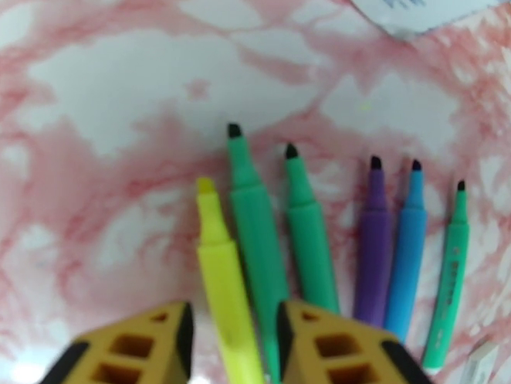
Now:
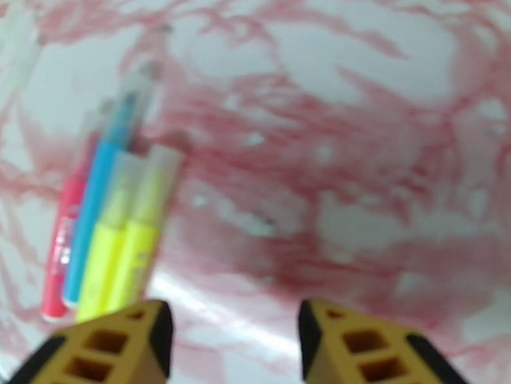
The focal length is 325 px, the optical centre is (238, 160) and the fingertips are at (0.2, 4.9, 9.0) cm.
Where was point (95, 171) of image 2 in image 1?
out of view
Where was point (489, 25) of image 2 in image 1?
[21, 137]
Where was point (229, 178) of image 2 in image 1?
out of view
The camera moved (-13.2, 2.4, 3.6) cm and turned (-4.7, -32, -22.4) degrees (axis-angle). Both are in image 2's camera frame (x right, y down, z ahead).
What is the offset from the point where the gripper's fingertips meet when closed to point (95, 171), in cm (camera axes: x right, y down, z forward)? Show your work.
Match in image 1: out of view, so can't triangulate
Depth by eye ~ 14.7 cm
Right of the camera ~ -7.0 cm
Down from the camera ~ 0.6 cm
Offset = (right, down, depth) - fingertips = (-7.0, 0.6, 14.7) - (0.2, 4.9, 9.0) = (-7.2, -4.3, 5.7) cm
Would closing now pinch that exact spot? no
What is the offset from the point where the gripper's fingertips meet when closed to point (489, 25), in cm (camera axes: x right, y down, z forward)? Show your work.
Match in image 1: (21, 137)
Lens distortion: too large to triangulate
Depth by eye ~ 10.7 cm
Right of the camera ~ 12.3 cm
Down from the camera ~ -6.5 cm
Offset = (right, down, depth) - fingertips = (12.3, -6.5, 10.7) - (0.2, 4.9, 9.0) = (12.1, -11.4, 1.7) cm
Would closing now pinch that exact spot? no
